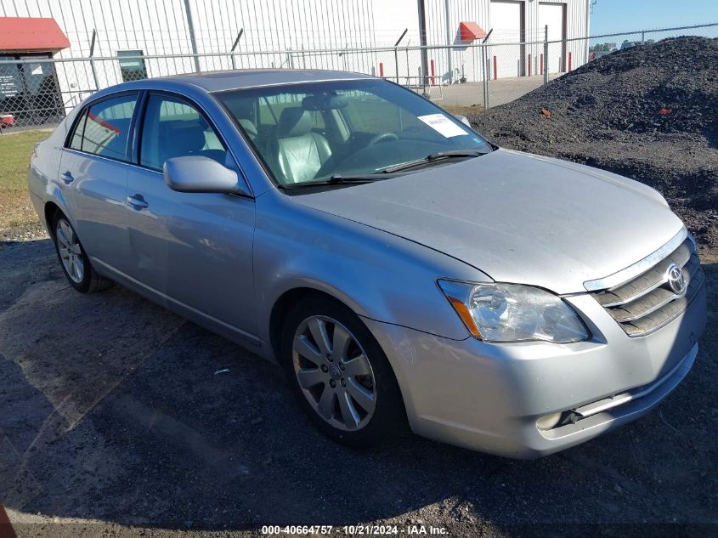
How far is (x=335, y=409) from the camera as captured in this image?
2895 mm

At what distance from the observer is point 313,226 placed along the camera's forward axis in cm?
275

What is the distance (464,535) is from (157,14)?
22.4 metres

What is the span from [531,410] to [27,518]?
2.15 metres

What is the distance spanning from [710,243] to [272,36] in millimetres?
22327

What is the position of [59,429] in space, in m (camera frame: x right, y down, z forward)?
(-1.58, 0.85, 3.28)

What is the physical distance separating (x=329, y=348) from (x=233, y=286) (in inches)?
27.9

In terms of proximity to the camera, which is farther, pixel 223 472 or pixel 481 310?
pixel 223 472

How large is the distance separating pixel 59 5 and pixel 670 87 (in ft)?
58.2

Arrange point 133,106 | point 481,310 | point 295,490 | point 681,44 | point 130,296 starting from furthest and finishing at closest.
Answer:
1. point 681,44
2. point 130,296
3. point 133,106
4. point 295,490
5. point 481,310

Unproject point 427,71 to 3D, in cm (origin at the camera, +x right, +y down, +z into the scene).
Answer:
(334, -955, 3014)

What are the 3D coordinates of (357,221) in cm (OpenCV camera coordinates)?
(-1, -21, 268)

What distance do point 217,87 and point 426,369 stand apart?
84.8 inches

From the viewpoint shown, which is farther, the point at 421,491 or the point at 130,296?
the point at 130,296

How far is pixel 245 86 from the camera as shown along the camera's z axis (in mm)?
3635

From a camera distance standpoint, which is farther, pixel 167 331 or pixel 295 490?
pixel 167 331

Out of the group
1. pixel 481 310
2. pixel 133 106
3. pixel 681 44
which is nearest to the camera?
pixel 481 310

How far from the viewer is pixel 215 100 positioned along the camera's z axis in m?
3.42

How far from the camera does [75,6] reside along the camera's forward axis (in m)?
19.7

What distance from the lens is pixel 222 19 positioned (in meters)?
22.9

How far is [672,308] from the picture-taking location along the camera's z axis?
8.45 ft

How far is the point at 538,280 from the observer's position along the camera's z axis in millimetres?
2293

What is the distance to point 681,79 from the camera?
11328mm
